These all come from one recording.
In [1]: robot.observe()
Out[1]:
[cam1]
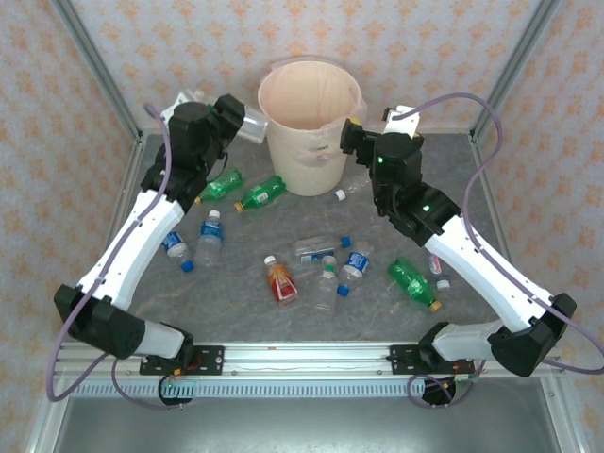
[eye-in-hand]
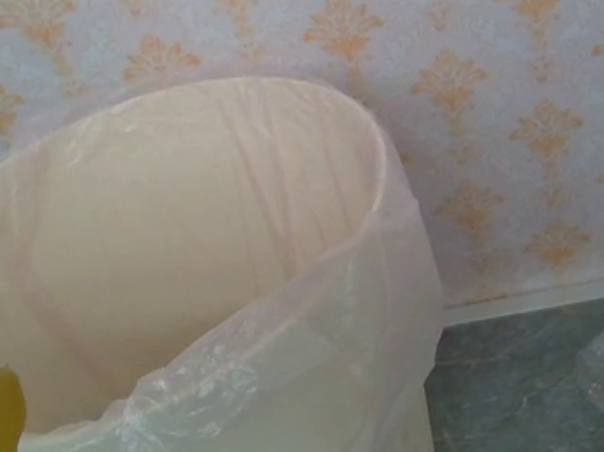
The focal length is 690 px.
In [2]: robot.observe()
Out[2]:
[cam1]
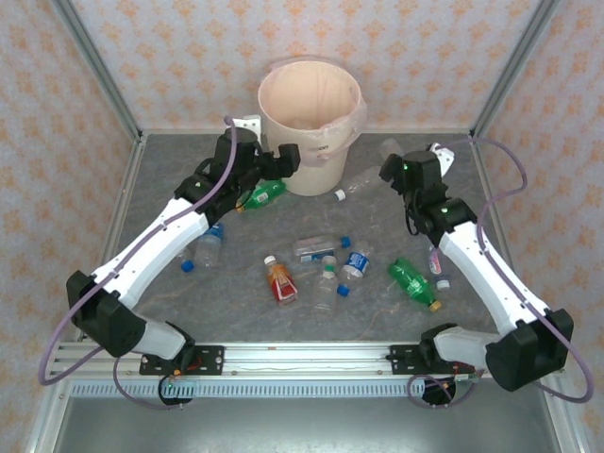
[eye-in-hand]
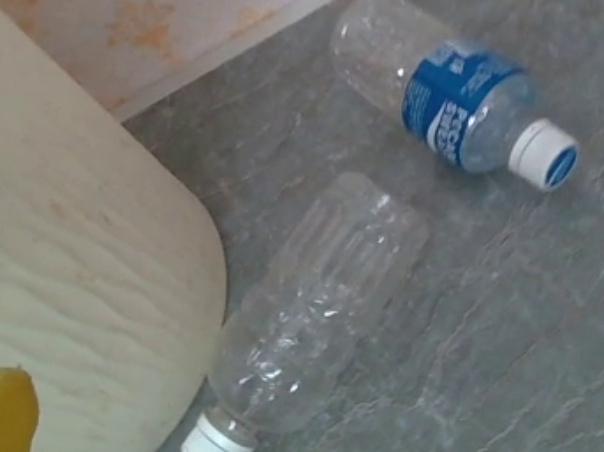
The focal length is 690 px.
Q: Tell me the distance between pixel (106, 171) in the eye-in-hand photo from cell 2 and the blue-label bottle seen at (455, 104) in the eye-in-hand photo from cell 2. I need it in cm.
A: 17.6 centimetres
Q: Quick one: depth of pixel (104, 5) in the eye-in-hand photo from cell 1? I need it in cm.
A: 49.6 centimetres
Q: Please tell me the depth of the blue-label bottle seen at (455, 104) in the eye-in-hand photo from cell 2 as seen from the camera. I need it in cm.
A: 34.5 centimetres
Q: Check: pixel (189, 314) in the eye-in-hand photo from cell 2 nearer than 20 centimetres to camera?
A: nope
